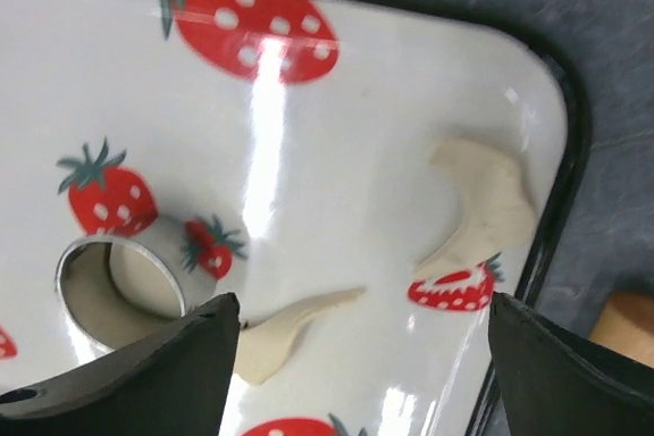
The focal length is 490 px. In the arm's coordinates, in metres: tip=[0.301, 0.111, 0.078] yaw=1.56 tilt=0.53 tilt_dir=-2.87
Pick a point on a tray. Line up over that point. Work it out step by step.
Tray: at (43, 66)
Where the gripper would land: (391, 227)
Error right in the image ≈ -0.153 m
Error up in the image ≈ 0.066 m
Image right, in the arm's axes = (cos(yaw), sin(yaw)) = (cos(1.56), sin(1.56)) = (0.011, 1.000)
Image up, in the arm's axes = (-sin(yaw), cos(yaw)) = (-1.000, 0.011)
Move = error right * image right + error up * image up = -0.153 * (0.011, 1.000) + 0.066 * (-1.000, 0.011) = (-0.068, -0.152) m
Target = tip + move = (0.301, 0.111) + (-0.068, -0.152) = (0.233, -0.041) m
Length of the move = sqrt((-0.068)^2 + (-0.152)^2) = 0.167 m
Already lined up (within 0.02 m)? 0.167 >= 0.02, so no
